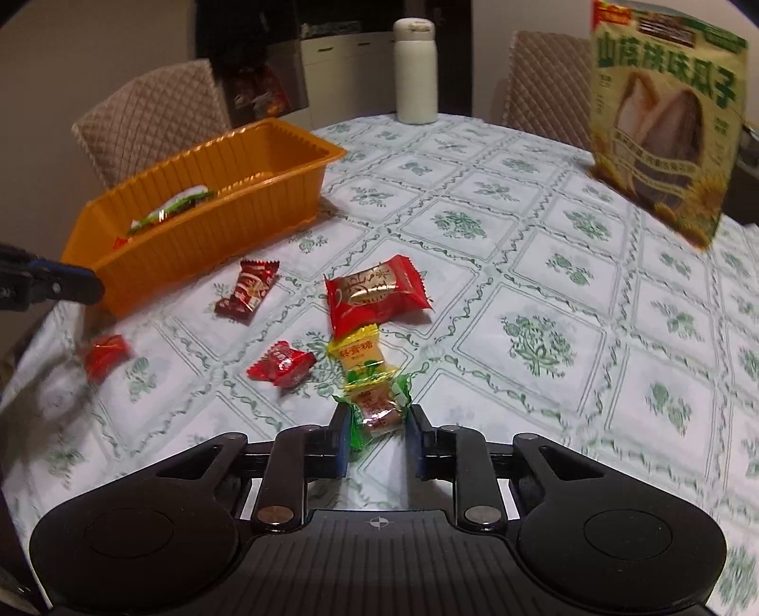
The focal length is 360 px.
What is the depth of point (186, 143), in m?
0.786
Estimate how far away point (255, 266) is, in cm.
25.4
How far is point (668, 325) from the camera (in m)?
0.201
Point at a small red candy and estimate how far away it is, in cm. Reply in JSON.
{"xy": [283, 364], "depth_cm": 18.3}
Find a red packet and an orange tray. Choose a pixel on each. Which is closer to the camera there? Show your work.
Red packet: at (383, 292), depth ≈ 20.7 cm
Orange tray: at (264, 167), depth ≈ 39.9 cm
Depths: 20.7 < 39.9
Closer to the camera: red packet
